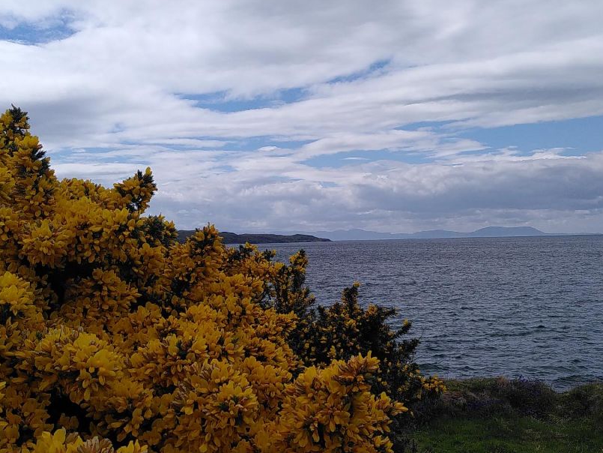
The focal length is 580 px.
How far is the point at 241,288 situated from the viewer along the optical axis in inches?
270

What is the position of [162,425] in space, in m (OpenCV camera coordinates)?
(-0.95, 1.38, 4.09)

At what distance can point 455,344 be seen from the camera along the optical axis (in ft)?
124

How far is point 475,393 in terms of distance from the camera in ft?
76.7

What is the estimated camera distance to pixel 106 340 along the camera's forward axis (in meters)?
5.07

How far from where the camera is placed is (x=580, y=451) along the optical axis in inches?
702

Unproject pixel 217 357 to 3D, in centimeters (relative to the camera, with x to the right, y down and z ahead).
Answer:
(-68, 108, 482)

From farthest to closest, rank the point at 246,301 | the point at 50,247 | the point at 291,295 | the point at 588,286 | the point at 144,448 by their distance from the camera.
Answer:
the point at 588,286, the point at 291,295, the point at 246,301, the point at 50,247, the point at 144,448

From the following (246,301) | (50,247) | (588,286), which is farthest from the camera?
(588,286)

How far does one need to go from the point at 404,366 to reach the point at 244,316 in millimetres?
8832

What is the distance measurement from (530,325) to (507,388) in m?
22.1

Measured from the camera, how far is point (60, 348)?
3.95 meters

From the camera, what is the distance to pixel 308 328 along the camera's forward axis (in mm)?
11774

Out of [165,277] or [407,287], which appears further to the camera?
[407,287]

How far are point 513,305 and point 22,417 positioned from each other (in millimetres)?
56201

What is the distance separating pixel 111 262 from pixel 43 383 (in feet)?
6.17

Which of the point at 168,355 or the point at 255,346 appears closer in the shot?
the point at 168,355

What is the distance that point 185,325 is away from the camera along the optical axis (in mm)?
5206

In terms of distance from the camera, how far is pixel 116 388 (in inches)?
159

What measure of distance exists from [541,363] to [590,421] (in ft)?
39.5

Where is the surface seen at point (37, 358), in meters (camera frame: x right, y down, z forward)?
(-1.73, 0.87, 3.96)

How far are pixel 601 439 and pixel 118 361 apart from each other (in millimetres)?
19434

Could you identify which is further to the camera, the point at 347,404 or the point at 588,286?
the point at 588,286
